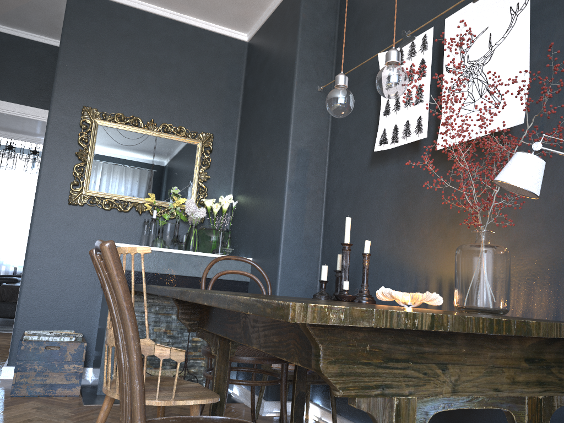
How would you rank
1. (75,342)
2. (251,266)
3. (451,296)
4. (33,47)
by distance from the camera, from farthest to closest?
(33,47), (251,266), (75,342), (451,296)

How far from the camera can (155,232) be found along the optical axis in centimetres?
370

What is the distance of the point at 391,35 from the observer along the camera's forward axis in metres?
2.85

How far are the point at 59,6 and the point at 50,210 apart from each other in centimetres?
186

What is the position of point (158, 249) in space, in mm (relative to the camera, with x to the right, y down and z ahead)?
(-830, 202, 3291)

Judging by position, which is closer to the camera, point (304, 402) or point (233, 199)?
point (304, 402)

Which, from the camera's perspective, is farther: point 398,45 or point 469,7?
point 398,45

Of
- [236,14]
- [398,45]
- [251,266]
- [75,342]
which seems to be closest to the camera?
[398,45]

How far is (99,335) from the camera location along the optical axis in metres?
3.47

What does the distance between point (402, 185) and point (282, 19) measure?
72.8 inches

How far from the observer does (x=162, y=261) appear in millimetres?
3303

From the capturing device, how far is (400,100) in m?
2.52

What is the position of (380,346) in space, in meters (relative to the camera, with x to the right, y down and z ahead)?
(0.20, 0.26, 1.01)

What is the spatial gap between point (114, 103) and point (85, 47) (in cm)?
48

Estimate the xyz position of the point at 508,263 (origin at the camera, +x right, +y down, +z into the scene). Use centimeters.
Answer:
(76, 15, 163)

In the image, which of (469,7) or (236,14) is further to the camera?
(236,14)

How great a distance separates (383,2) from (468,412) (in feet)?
7.66

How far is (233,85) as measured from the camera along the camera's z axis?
14.1 feet

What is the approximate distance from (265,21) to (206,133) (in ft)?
3.41

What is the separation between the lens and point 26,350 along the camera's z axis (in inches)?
115

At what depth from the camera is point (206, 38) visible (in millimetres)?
4252

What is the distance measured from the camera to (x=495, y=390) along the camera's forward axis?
1129 millimetres

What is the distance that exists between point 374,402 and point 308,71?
2.74 meters
